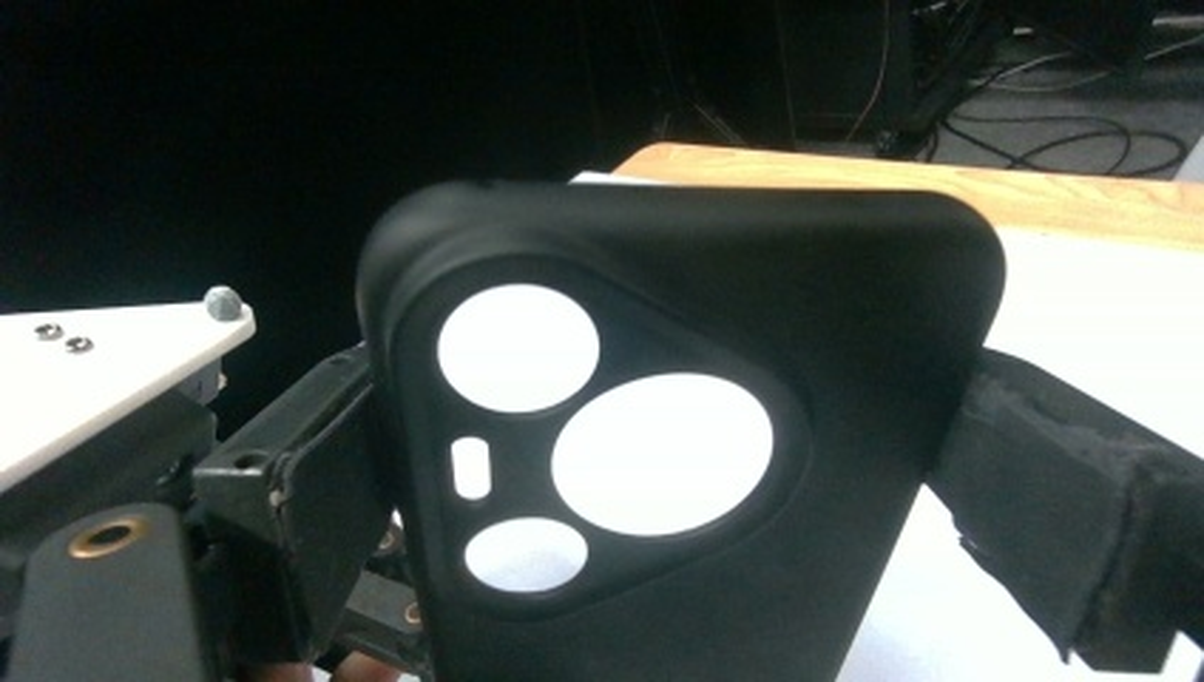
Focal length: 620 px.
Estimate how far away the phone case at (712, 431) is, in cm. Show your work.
Real size ≈ 7.4 cm
Edge pixels: (387, 431), (941, 431)
Apparent size = 941 - 387 = 554 px
Distance from the camera = focal length × real size / apparent size = 620 × 7.4 / 554 = 8.3 cm
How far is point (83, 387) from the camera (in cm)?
11.5
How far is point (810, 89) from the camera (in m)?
1.454
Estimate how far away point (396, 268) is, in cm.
6.7
